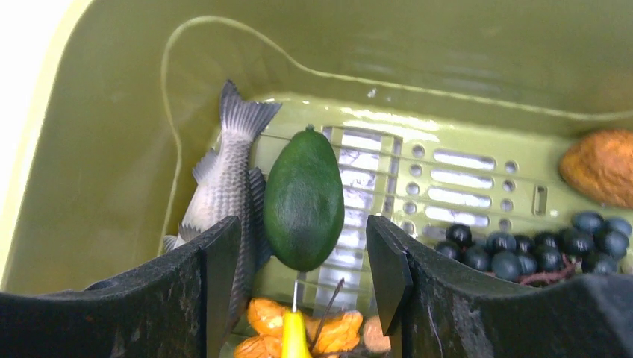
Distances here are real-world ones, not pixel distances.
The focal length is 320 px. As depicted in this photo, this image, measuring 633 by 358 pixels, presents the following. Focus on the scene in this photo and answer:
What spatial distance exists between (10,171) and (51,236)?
0.095 feet

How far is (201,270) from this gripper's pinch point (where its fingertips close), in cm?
6.0

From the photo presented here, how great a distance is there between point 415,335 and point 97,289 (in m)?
0.07

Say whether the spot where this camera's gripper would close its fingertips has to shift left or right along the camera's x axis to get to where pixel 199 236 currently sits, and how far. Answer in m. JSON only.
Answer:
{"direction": "left", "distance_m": 0.036}

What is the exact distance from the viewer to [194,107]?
8.53 inches

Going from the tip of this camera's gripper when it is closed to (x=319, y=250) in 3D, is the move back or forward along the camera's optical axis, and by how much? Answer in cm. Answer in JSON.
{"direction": "forward", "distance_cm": 6.2}

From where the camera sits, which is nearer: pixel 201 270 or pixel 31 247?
pixel 201 270

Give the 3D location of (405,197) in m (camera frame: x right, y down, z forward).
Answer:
(0.070, 0.013, 0.261)

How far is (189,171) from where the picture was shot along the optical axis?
23.0 centimetres

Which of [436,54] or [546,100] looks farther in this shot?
[546,100]

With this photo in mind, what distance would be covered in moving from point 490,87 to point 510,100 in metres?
0.02

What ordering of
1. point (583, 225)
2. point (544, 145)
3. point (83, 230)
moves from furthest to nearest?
point (544, 145), point (583, 225), point (83, 230)

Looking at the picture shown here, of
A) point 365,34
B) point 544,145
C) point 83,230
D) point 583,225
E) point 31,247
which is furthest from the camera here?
point 544,145

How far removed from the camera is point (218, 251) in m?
0.11

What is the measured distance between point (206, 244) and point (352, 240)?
166mm

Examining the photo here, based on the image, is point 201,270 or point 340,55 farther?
point 340,55

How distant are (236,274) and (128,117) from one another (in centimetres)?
11.8

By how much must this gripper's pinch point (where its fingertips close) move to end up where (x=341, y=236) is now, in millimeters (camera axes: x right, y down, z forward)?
(25, 25, 107)

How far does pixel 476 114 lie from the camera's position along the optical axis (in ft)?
0.80

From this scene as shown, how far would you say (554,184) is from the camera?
256 millimetres

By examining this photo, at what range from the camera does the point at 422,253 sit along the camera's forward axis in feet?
0.31

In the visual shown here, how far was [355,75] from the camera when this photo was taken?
8.80 inches

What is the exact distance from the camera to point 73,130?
13.3 cm

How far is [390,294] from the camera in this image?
10.8 cm

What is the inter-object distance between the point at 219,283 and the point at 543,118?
0.24 metres

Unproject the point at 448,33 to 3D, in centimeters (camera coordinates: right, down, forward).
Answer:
(6.8, -7.7, 16.7)

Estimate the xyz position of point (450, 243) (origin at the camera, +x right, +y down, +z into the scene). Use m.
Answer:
(0.095, 0.045, 0.232)
